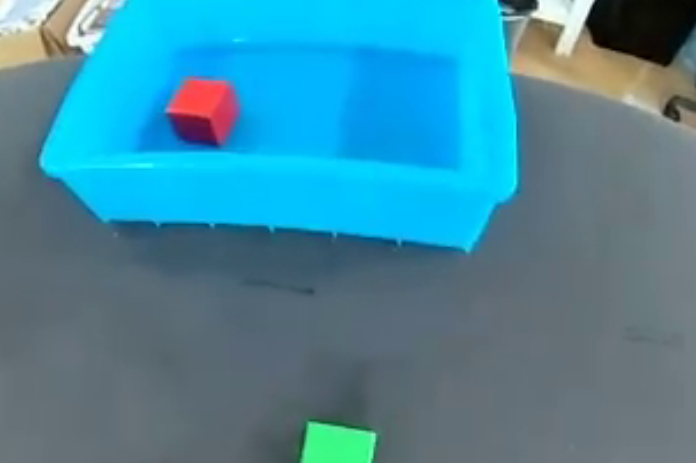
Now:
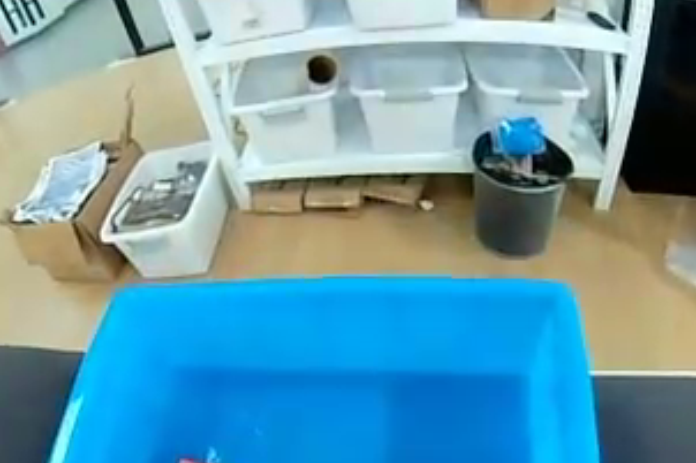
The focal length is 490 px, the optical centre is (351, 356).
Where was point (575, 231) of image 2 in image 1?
[533, 66]
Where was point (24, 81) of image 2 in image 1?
out of view
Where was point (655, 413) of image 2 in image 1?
[563, 107]
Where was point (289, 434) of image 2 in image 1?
[268, 84]
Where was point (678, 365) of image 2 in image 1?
hidden
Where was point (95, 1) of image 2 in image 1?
out of view
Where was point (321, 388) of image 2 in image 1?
[296, 57]
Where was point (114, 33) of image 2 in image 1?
out of view
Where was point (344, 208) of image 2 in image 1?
hidden
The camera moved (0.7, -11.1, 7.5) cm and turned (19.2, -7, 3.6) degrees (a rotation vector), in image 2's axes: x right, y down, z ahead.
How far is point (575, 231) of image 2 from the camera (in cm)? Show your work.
In image 1: (533, 66)
Lens distortion: too large to triangulate
Depth by eye ≈ 123.9 cm
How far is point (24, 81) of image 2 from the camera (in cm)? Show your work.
In image 1: out of view, so can't triangulate
Depth by eye ≈ 259.9 cm
